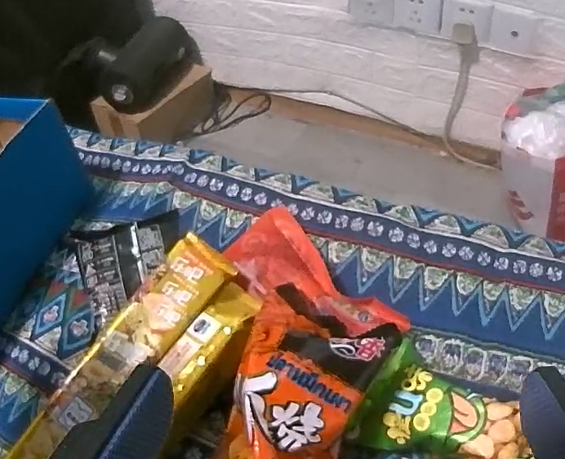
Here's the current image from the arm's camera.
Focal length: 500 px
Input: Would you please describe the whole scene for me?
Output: Several colourful snack packets lie on a blue patterned cloth, with part of a blue box at the left. Behind the cloth are a white brick-textured wall with sockets, a cable, a cardboard box with a black object on it, and a container holding clear or white plastic on the right.
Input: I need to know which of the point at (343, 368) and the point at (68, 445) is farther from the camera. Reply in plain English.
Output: Looks like the point at (343, 368).
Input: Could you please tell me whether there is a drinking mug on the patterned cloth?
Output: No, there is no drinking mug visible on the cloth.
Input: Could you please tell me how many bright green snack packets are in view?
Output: One green packet.
